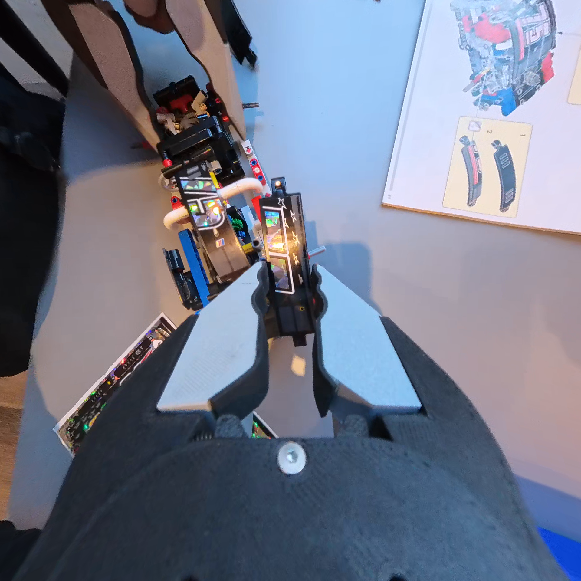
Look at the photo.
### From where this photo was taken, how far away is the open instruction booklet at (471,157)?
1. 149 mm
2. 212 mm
2. 212 mm

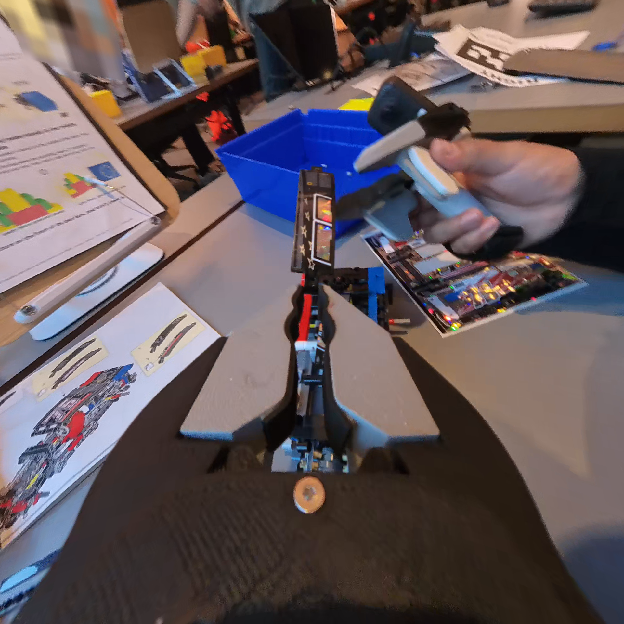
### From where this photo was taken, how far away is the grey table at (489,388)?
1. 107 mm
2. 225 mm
2. 225 mm

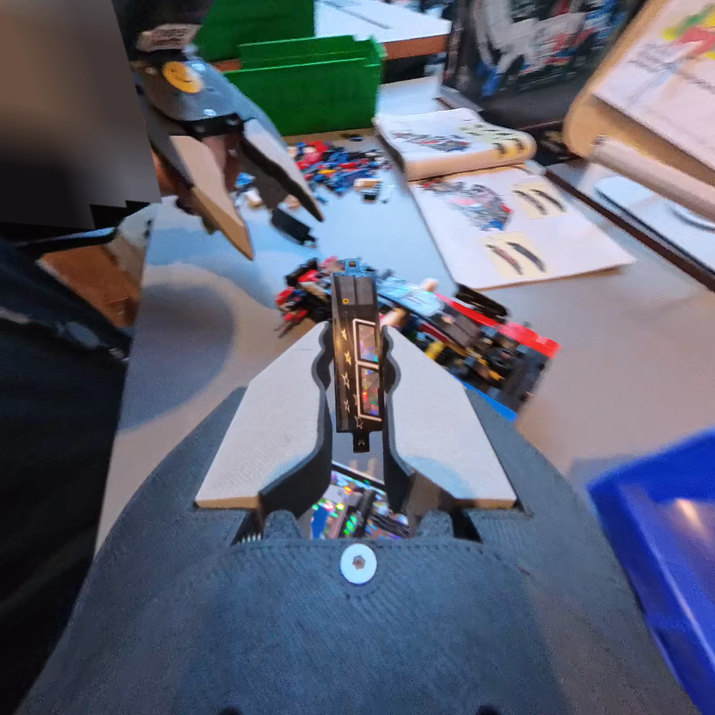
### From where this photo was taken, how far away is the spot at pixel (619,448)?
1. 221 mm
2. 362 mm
1. 221 mm

